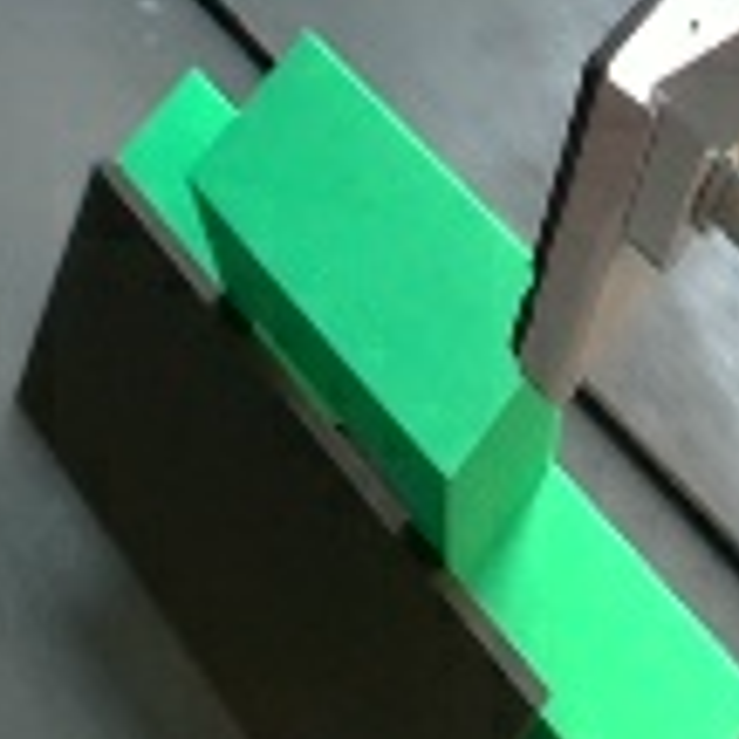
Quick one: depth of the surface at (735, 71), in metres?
About 0.099 metres from the camera.
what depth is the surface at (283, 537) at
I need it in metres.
It's roughly 0.204 metres from the lens.
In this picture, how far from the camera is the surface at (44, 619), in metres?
About 0.203 metres from the camera.
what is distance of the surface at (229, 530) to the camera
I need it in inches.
8.3 inches, roughly.
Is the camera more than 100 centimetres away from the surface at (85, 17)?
no
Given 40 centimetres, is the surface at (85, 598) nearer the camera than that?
yes
